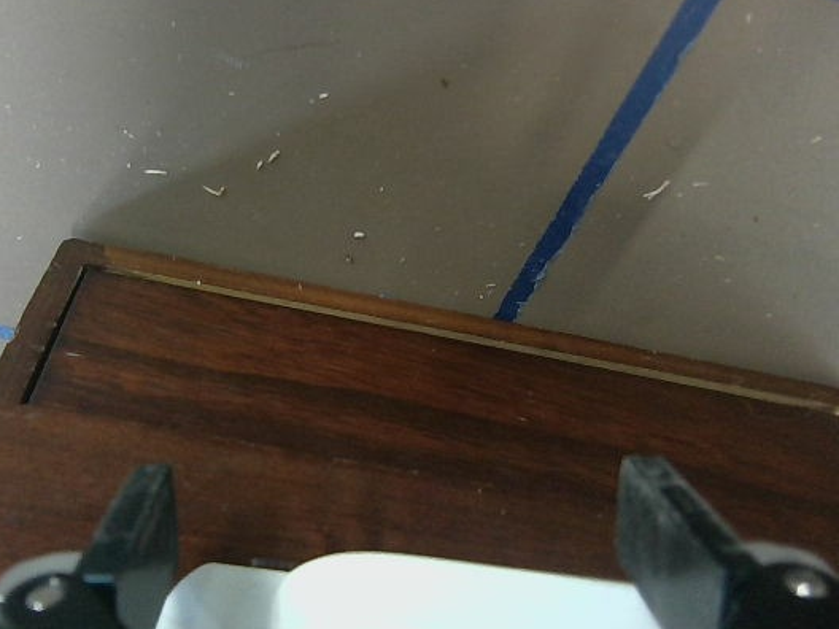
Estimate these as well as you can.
Seen from the wrist camera, the handle at (456, 612) sits off the gripper axis vertically, at 4.8 cm down.
The horizontal offset in the image from the tool tip to the handle at (456, 612) is 1.7 cm to the right.
For the fingertips to be even with the handle at (456, 612), the arm must advance 1.8 cm.
